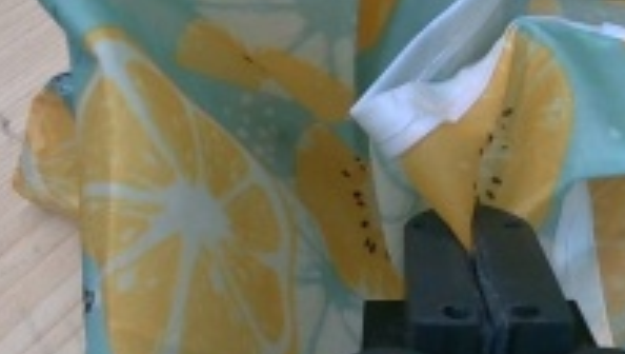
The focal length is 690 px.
For this image, determine the depth of the spot at (531,339).
[A] 0.117 m
[B] 0.074 m

B

Taking the spot at (137,267) as the closer one, how much farther is the spot at (17,219)?
[A] 0.109 m
[B] 0.180 m

A

Please tell me the depth of the spot at (172,213) as seen from the camera.
[A] 0.094 m
[B] 0.050 m
[C] 0.027 m

A

